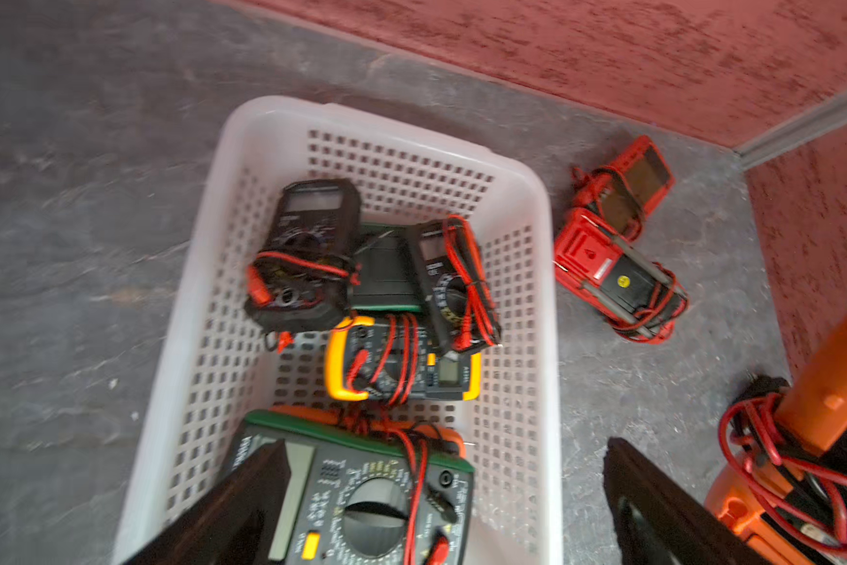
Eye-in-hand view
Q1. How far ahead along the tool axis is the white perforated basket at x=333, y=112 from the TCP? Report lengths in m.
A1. Approx. 0.218 m

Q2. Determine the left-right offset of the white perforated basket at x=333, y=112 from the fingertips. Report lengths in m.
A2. 0.086 m to the left

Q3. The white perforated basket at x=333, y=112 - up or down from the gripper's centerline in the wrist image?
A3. Up

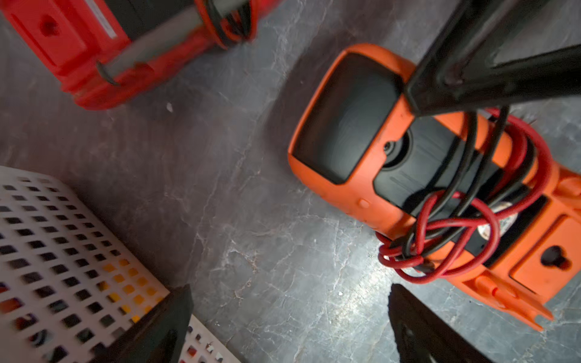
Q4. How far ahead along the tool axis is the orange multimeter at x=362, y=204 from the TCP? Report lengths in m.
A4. Approx. 0.026 m

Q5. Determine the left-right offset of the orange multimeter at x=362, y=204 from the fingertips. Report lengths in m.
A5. 0.038 m to the right

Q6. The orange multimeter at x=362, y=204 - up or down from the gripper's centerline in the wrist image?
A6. Up

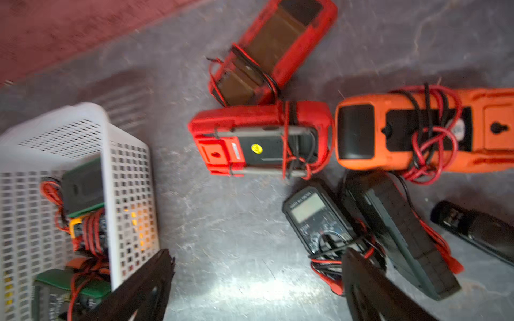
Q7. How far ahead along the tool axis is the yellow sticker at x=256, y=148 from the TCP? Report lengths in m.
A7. Approx. 0.138 m

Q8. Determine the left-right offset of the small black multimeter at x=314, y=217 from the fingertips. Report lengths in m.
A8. 0.071 m to the right

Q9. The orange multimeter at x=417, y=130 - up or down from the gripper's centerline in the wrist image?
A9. Up

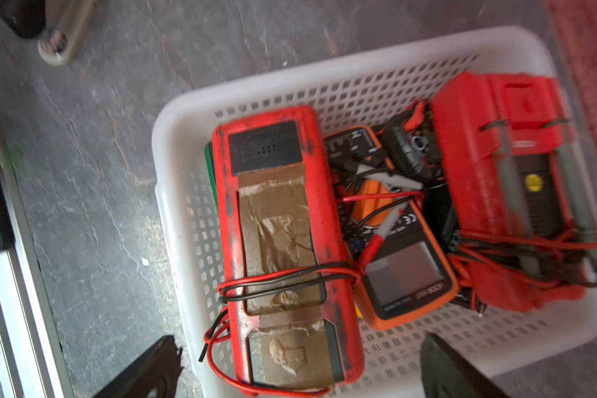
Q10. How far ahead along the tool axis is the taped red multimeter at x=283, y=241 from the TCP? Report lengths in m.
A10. Approx. 0.079 m

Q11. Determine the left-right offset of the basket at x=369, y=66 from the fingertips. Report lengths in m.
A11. 0.059 m to the right

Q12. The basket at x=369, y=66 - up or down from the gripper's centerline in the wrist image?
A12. Up

